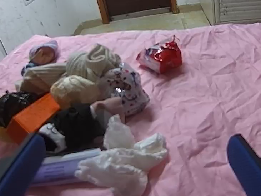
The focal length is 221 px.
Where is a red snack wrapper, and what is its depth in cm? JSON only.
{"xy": [162, 57], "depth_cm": 27.8}
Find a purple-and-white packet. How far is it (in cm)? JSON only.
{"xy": [59, 169], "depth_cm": 17.5}
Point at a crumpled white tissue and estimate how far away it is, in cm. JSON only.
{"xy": [124, 167], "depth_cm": 14.0}
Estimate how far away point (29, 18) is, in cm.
159.6
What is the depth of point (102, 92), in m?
0.245
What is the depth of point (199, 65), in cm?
28.7
